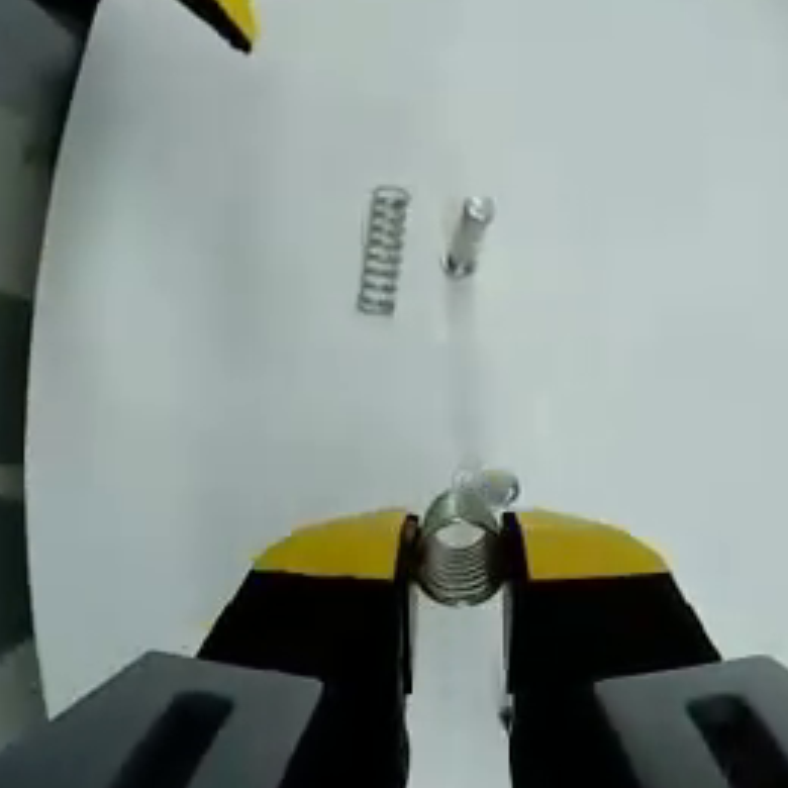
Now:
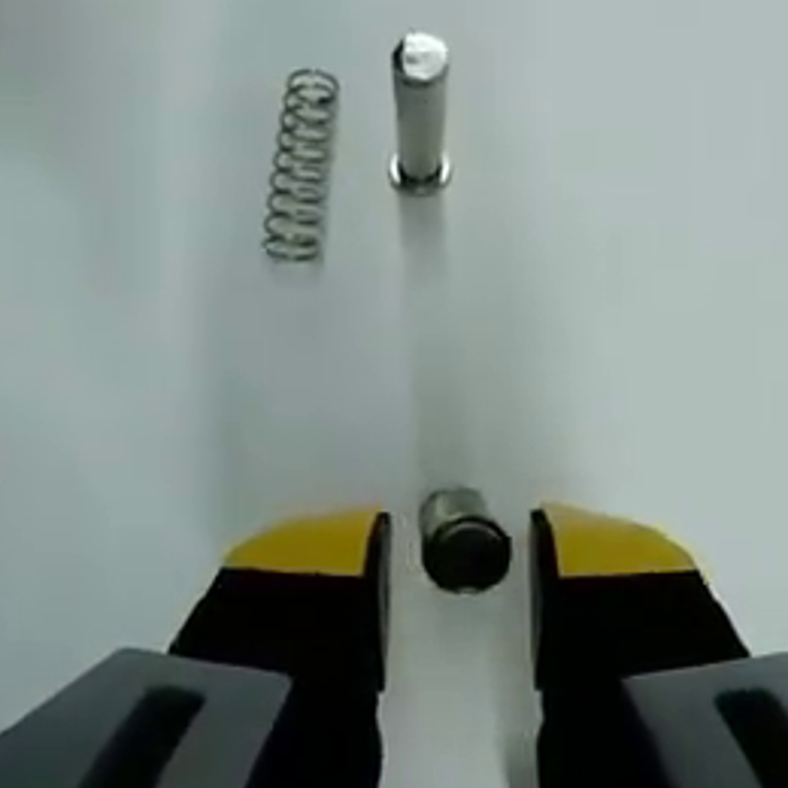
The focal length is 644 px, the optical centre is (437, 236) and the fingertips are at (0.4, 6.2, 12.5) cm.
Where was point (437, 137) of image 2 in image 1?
[479, 244]
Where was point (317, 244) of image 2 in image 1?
[392, 305]
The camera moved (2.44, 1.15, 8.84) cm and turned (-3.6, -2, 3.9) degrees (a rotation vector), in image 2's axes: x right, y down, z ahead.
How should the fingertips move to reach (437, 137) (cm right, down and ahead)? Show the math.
Same point in image 1: (479, 244)
Lens distortion: small
With the camera's turn undone = (479, 244) rotated by (3.6, 2, -3.9) degrees = (501, 200)
Disparity in x = 501 - 437 = 64 px
Pixels from centre = 501 - 437 = 64 px
Depth = (focal length * move right - pixels from centre * move ahead) / disparity = (644 * 2.44 - 64 * 8.84) / 64 = (1571.36 - 565.76) / 64 = 1005.6 / 64 = 15.7 cm
Right of the camera = (x - centre x) * depth / focal length = (437 - 437) * 15.7 / 644 = 0.0 cm
Down from the camera = (y - centre y) * depth / focal length = (137 - 236) * 15.7 / 644 = -2.4 cm
Offset = (right, down, depth) - fingertips = (0.0, -2.4, 15.7) - (0.4, 6.2, 12.5) = (-0.4, -8.6, 3.2) cm
Between the fingers? no
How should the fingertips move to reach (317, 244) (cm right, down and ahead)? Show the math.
Same point in image 1: (392, 305)
Lens distortion: small
With the camera's turn undone = (392, 305) rotated by (3.6, 2, -3.9) degrees = (418, 266)
Disparity in x = 418 - 317 = 101 px
Pixels from centre = 418 - 437 = -19 px
Depth = (focal length * move right - pixels from centre * move ahead) / disparity = (644 * 2.44 - (-19) * 8.84) / 101 = (1571.36 - (-167.96)) / 101 = 1739.32 / 101 = 17.2 cm
Right of the camera = (x - centre x) * depth / focal length = (317 - 437) * 17.2 / 644 = -3.2 cm
Down from the camera = (y - centre y) * depth / focal length = (244 - 236) * 17.2 / 644 = 0.2 cm
Offset = (right, down, depth) - fingertips = (-3.2, 0.2, 17.2) - (0.4, 6.2, 12.5) = (-3.6, -6.0, 4.7) cm
Between the fingers? no
